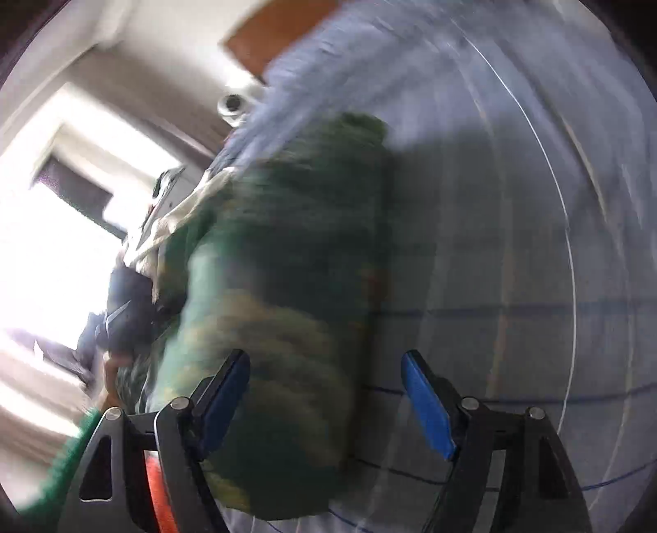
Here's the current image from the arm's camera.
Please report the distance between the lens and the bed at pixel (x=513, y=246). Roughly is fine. 12 cm.
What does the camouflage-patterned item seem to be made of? It seems to be made of fabric.
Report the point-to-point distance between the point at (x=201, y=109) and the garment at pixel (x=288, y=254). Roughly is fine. 248 cm.
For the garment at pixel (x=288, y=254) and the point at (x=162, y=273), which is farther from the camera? The point at (x=162, y=273).
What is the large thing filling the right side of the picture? It is a bed or similar surface covered with a checked cloth.
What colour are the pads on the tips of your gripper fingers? Blue
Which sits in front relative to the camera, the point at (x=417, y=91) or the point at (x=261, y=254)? The point at (x=261, y=254).
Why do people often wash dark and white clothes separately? Dye from the dark clothes can run and stain the white ones.
